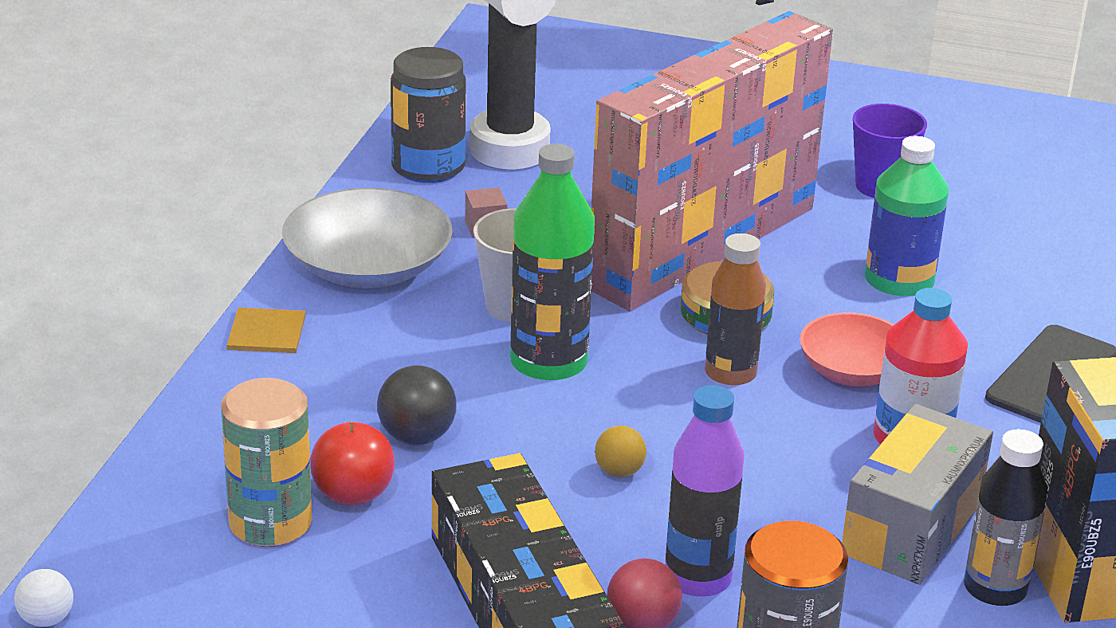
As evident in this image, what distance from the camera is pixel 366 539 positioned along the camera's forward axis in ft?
5.590

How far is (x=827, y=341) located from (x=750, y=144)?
21.3cm

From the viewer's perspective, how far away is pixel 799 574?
151.5 cm

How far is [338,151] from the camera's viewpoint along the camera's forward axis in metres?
3.886

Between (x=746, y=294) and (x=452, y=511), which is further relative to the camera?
(x=746, y=294)

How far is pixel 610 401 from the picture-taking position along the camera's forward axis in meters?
1.874

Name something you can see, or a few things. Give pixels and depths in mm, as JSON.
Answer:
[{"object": "bowl", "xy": [846, 347], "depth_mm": 1946}, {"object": "ball", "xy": [646, 594], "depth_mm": 1586}]

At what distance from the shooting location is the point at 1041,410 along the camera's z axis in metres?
1.870

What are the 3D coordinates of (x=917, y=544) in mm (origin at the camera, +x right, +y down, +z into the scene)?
(278, 178, 1661)

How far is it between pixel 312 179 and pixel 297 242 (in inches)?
70.17

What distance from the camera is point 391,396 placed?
177.6cm

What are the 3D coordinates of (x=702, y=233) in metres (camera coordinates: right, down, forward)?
(0.137, -0.076, 2.031)

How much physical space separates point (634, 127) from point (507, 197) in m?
0.300

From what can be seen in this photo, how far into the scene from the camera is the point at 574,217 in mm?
1821

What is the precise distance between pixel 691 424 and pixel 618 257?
0.401 meters

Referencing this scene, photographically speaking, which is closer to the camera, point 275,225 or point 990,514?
point 990,514

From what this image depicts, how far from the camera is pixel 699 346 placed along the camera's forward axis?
6.399 feet

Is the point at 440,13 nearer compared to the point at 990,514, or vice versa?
the point at 990,514
